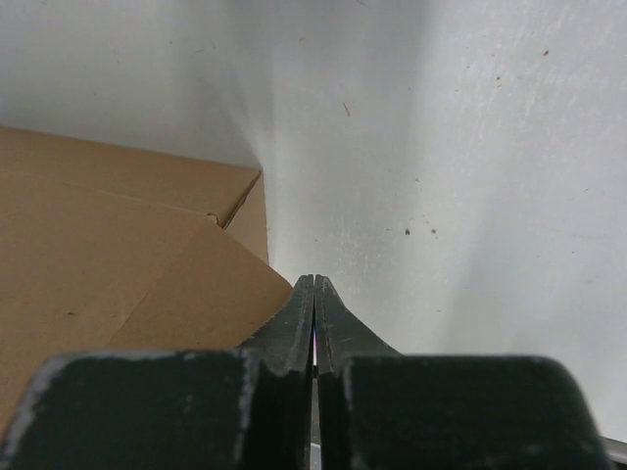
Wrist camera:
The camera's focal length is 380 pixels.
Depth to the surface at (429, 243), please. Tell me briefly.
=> The depth is 20.2 cm.
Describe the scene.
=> The dark fingers of a gripper reach in from the bottom of the view, with their tips close together. Next to them on the left is a brown object with a raised flap, resting on a pale surface. The surface has small dark specks and soft shadows on it.
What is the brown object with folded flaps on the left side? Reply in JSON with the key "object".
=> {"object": "cardboard box"}
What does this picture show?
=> It shows a dark gripper beside a brown cardboard box on a whitish, speckled surface.
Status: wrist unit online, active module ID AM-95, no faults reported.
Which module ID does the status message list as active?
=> The active module ID is AM-95.
